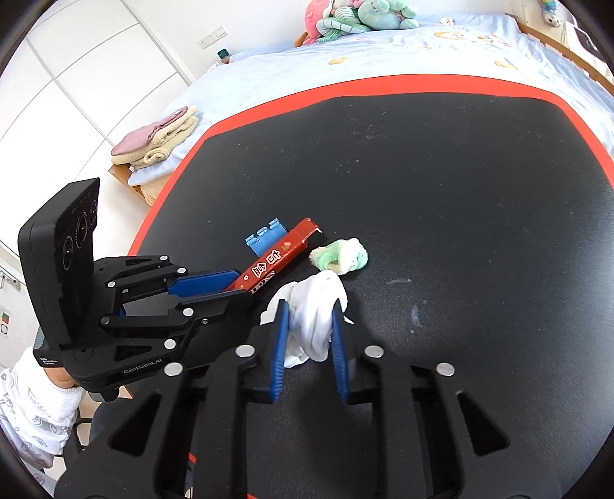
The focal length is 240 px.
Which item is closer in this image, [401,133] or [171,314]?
[171,314]

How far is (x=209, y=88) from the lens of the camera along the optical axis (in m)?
0.823

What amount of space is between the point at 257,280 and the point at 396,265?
0.098 meters

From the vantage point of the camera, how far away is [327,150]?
237mm

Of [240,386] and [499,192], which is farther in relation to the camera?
[499,192]

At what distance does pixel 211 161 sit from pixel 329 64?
55.6cm

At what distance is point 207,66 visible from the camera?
1.279 meters

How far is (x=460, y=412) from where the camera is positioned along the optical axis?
4.3 cm

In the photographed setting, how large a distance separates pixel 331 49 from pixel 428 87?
748mm

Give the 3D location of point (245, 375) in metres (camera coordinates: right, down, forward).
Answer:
(-0.021, 0.043, 0.070)

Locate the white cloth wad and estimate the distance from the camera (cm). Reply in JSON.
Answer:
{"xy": [314, 310], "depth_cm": 11.5}

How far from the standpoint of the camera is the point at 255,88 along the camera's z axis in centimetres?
70.6

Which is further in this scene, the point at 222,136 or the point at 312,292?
the point at 222,136

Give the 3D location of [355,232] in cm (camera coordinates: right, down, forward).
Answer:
(3.7, -1.2, 17.3)

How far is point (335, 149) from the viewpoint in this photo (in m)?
0.232

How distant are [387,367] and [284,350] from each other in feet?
0.142

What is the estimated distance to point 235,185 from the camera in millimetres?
273

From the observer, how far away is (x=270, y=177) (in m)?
0.251
